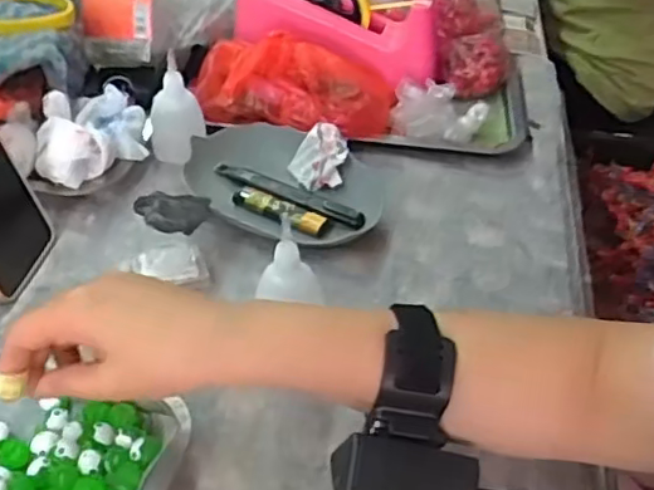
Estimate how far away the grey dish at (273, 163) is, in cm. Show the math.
Edges: (191, 153), (381, 216)
Physical size: about 16.5 cm
Apparent size = sqrt((381 - 191)^2 + (216 - 153)^2) = 200 px
Focal length: about 730 px
Distance from the camera = focal length * physical size / apparent size = 730 * 16.5 / 200 = 60.2 cm
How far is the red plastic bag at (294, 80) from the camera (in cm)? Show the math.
Edges: (194, 81), (396, 102)
Physical size: about 18.2 cm
Apparent size = sqrt((396 - 194)^2 + (102 - 81)^2) = 203 px
Distance from the camera = focal length * physical size / apparent size = 730 * 18.2 / 203 = 65.4 cm
